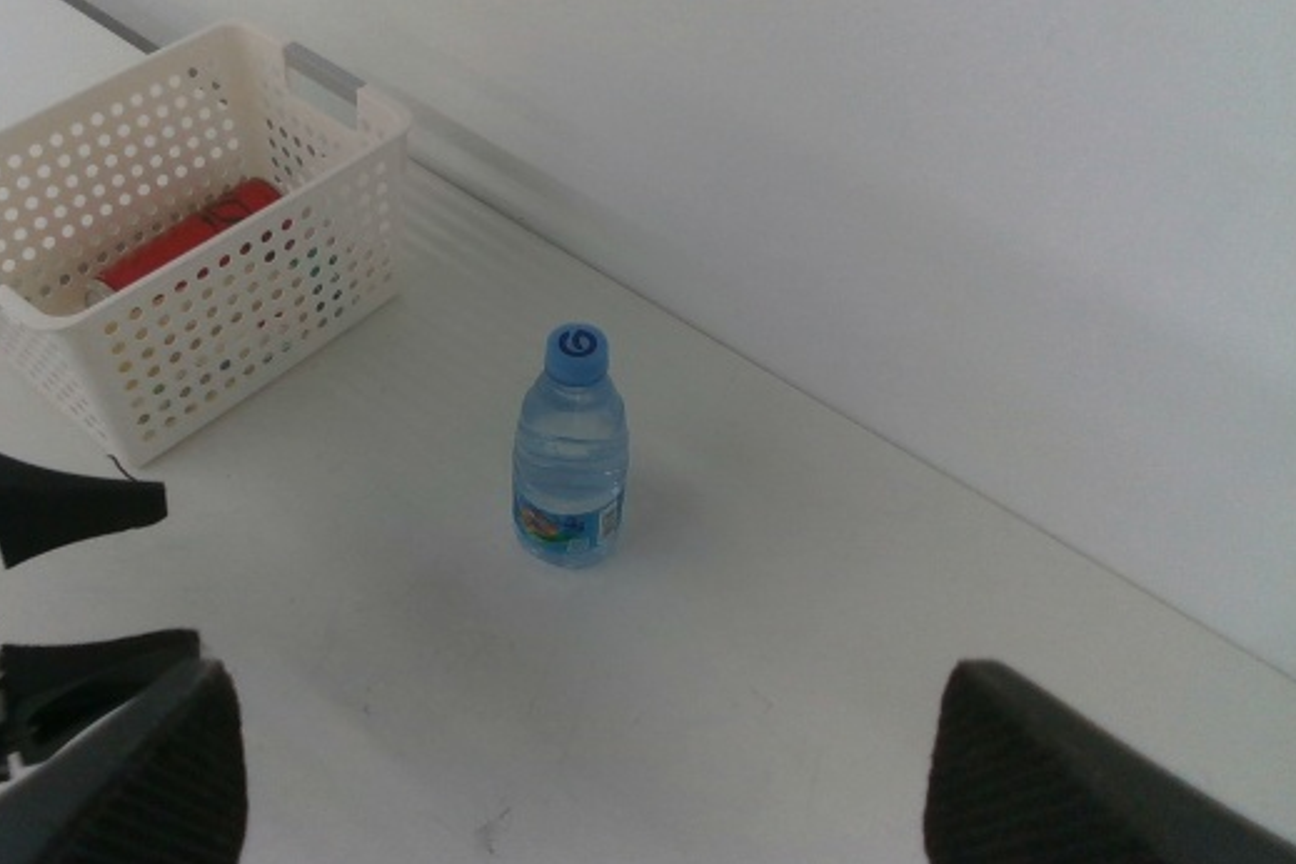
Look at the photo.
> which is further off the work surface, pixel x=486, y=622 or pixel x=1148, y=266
pixel x=1148, y=266
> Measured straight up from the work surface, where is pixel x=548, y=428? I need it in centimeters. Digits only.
11.6
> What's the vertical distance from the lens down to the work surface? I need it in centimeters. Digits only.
55.5
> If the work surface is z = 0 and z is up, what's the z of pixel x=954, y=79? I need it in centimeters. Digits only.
24.9
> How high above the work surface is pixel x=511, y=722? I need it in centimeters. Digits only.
0.0
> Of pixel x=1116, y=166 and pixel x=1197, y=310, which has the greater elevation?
pixel x=1116, y=166
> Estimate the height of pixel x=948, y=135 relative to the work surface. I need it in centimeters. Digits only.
21.9
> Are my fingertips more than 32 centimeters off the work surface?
yes
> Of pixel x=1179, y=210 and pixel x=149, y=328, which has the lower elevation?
pixel x=149, y=328
